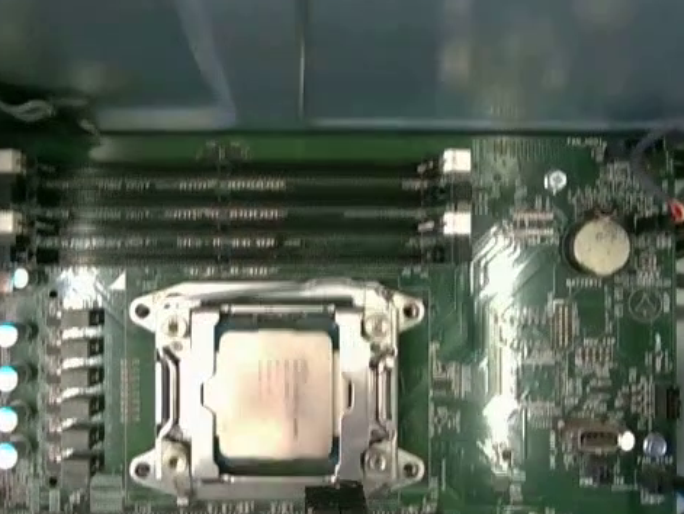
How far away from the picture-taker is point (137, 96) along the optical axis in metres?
0.177

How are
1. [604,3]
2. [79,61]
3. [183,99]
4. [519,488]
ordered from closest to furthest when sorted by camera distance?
[604,3], [79,61], [183,99], [519,488]

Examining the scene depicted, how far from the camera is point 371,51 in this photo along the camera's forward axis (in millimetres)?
144

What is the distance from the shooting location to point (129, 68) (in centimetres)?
15.4

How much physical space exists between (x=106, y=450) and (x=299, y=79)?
14.0cm

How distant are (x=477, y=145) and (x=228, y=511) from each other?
15.6 cm

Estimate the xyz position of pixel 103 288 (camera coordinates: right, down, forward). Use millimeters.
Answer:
(-83, 11, 196)

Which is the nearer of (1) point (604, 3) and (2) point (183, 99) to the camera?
(1) point (604, 3)

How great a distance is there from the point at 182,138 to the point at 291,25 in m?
0.086

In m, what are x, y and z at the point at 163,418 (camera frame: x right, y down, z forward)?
(-0.061, 0.055, 0.191)

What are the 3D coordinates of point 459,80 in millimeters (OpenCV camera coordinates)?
(32, -49, 165)

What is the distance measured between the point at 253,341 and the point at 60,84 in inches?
3.89

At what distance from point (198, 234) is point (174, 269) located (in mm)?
15

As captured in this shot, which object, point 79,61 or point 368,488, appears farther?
point 368,488

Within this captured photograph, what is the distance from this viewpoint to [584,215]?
0.212m

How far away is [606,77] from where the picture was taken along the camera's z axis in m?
0.166

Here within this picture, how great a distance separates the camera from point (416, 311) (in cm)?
20.5

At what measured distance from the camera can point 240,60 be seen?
0.147m

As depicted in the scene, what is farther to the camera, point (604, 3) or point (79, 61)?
point (79, 61)

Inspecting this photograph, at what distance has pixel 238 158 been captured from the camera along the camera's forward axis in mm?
202

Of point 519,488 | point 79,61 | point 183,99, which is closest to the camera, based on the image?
point 79,61

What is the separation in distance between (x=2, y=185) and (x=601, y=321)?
8.27 inches

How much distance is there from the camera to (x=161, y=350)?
192 mm
